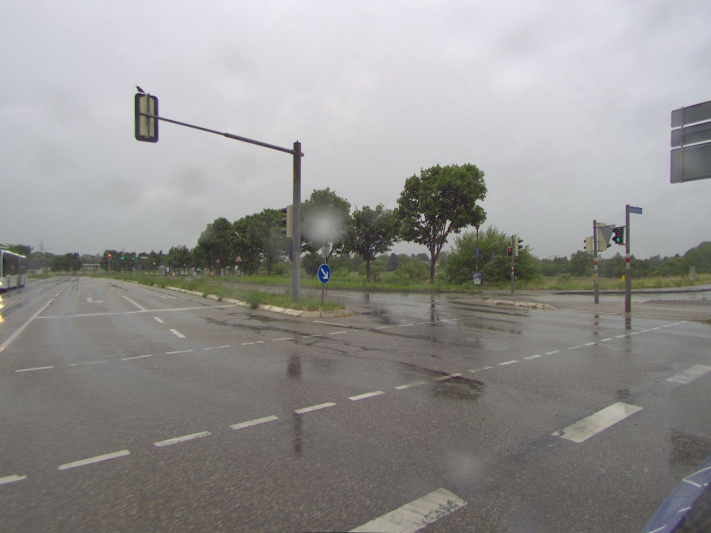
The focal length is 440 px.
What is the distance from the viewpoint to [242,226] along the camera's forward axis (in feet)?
223

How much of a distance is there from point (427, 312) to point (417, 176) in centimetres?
2138

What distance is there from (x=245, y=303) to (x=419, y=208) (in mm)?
20363

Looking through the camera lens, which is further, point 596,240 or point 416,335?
point 596,240

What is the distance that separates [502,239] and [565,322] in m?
29.3

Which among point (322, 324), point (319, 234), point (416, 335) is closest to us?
point (416, 335)

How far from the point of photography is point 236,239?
67.2m

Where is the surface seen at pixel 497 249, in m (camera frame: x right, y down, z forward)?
(12.55, -1.42, 39.59)

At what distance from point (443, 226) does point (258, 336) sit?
29017 millimetres

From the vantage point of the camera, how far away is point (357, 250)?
135 feet

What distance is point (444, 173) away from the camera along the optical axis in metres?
34.5

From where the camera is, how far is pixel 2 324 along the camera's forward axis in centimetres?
1163

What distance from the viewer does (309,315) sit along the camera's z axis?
13.0 meters

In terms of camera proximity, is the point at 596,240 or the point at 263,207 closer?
the point at 596,240

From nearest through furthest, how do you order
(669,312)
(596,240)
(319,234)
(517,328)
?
(517,328) → (669,312) → (596,240) → (319,234)

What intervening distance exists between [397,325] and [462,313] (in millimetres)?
3684

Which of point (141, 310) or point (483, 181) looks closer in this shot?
point (141, 310)

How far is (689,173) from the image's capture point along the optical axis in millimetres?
15882

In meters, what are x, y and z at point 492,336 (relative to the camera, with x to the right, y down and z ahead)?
(2.85, 1.39, 9.27)

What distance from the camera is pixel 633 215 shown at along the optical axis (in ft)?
48.1

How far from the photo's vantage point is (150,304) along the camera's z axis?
17.2 m

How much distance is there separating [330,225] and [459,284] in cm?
1682

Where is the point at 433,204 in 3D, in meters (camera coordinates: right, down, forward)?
(5.67, -4.36, 32.16)
